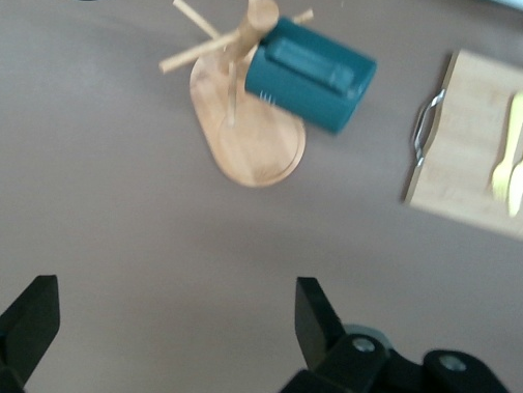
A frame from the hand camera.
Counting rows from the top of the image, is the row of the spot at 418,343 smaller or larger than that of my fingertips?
The row number is larger for the spot at 418,343.
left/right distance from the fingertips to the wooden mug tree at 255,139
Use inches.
Around 3.4 in right.
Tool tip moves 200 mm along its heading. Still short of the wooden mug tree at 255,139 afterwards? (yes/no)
Yes
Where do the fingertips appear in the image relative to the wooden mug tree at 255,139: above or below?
The fingertips appear below the wooden mug tree at 255,139 in the image.
